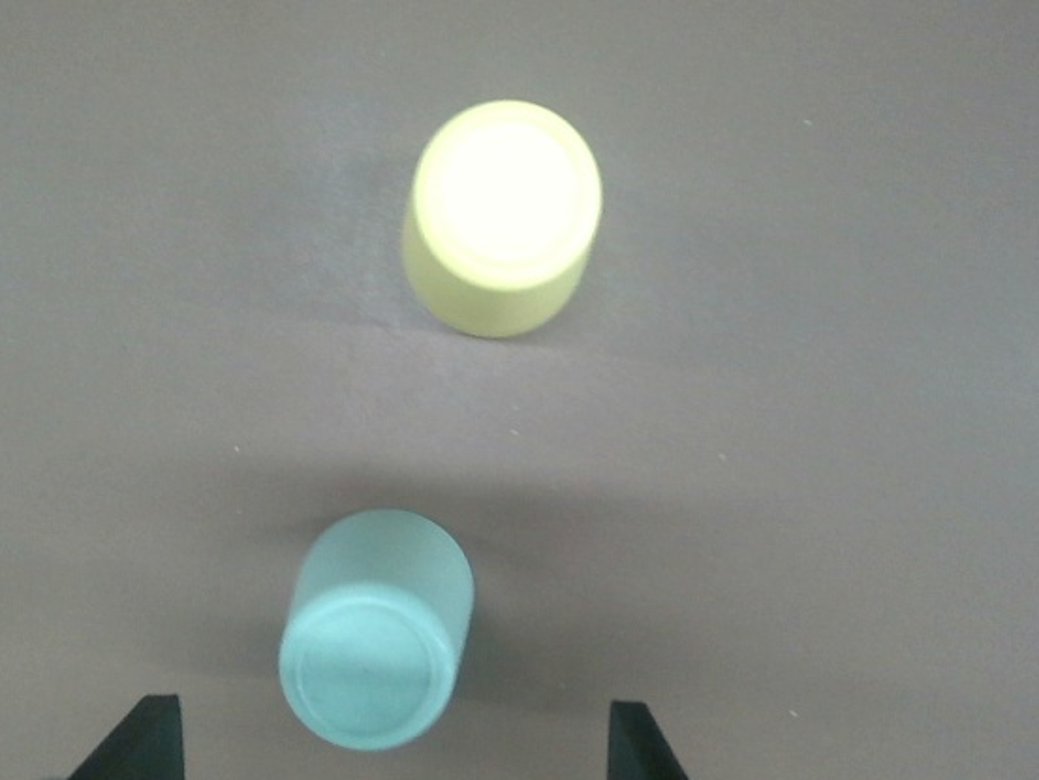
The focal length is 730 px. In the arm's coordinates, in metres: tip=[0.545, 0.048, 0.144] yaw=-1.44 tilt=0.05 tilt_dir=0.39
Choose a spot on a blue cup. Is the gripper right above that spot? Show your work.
Blue cup: at (384, 587)
Where the gripper would land: (416, 630)
Gap right in the image ≈ -0.010 m
Gap up in the image ≈ 0.012 m
Image right, in the arm's axes = (cos(yaw), sin(yaw)) = (cos(-1.44), sin(-1.44)) = (0.130, -0.991)
Image up, in the arm's axes = (-sin(yaw), cos(yaw)) = (0.991, 0.130)
Move = gap right · image right + gap up · image up = -0.010 · (0.130, -0.991) + 0.012 · (0.991, 0.130) = (0.011, 0.011) m
Goal = tip + move = (0.545, 0.048) + (0.011, 0.011) = (0.556, 0.059) m
Length of the move = √(0.011² + 0.011²) = 0.016 m
Lined up (within 0.02 m)? 0.016 < 0.02, so yes
